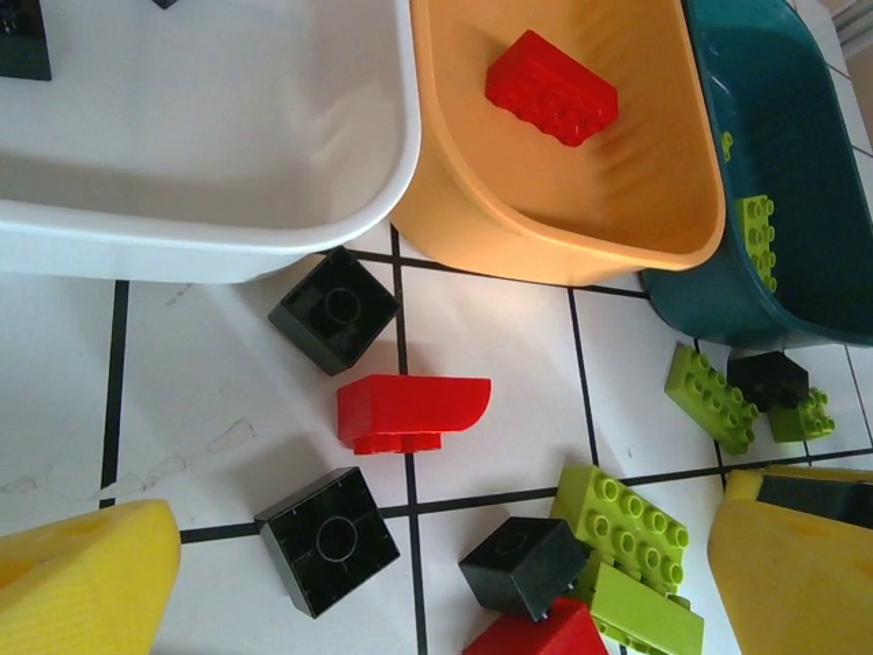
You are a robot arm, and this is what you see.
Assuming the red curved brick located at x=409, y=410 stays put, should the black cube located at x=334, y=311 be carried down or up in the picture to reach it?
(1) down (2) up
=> 1
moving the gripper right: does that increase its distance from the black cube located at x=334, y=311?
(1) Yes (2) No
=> 1
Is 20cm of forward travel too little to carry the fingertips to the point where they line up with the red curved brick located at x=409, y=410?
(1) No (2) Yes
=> 1
